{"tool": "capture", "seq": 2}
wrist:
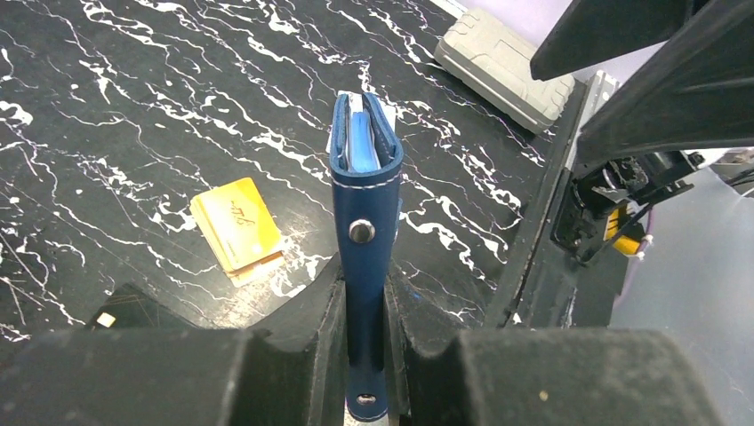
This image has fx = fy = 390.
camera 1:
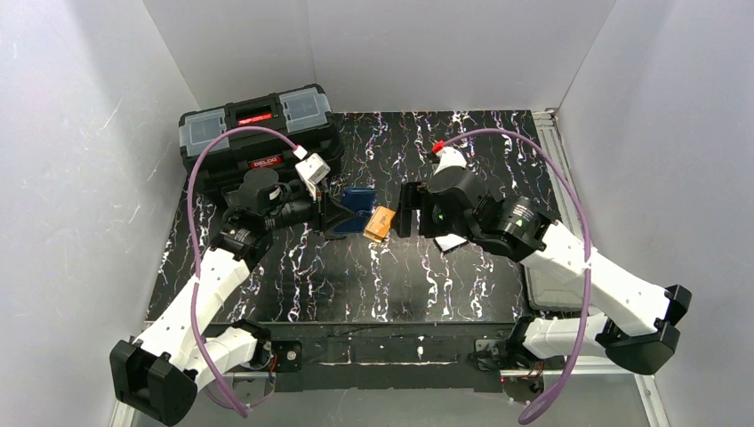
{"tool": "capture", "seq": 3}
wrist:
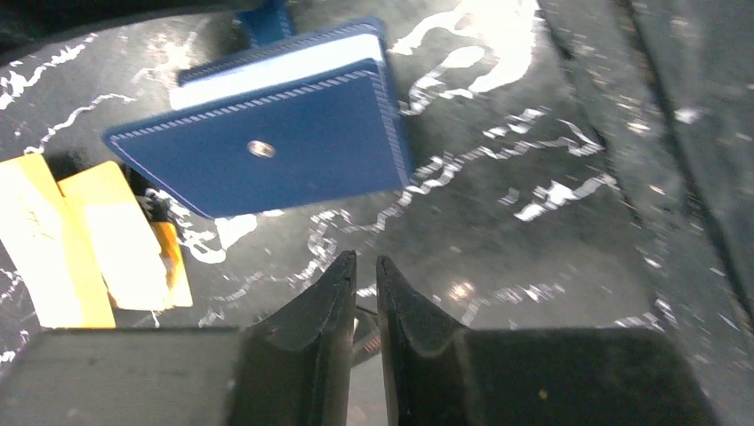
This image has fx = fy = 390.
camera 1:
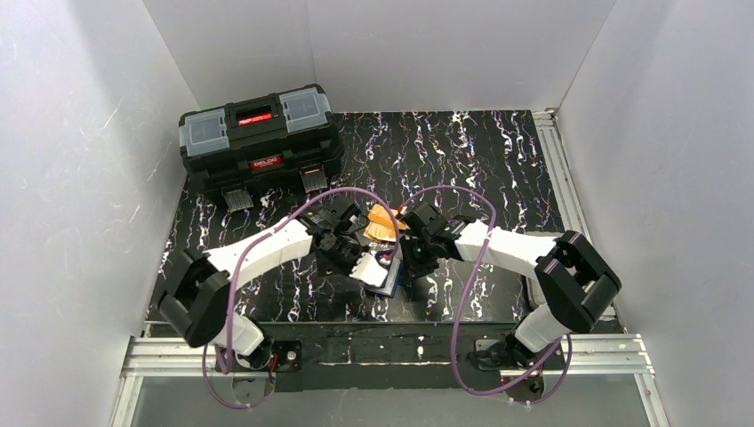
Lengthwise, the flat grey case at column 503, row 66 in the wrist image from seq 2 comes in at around 0.199 meters.
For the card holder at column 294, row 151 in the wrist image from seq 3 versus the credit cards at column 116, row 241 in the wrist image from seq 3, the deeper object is the credit cards.
